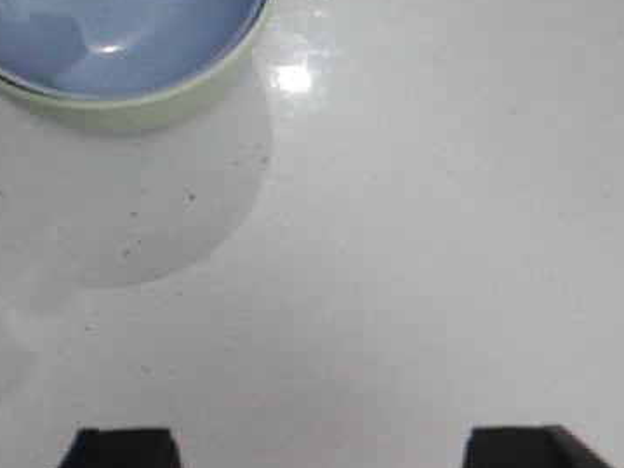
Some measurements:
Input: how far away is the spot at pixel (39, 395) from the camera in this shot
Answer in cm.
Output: 31.9 cm
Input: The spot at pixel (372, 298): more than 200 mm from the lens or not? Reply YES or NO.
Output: YES
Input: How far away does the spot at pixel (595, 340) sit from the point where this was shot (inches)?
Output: 13.5 in
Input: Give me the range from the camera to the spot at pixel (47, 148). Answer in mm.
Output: 360 mm
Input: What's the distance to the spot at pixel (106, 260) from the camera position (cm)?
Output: 34.2 cm
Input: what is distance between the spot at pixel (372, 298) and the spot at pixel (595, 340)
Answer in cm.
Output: 9.0 cm
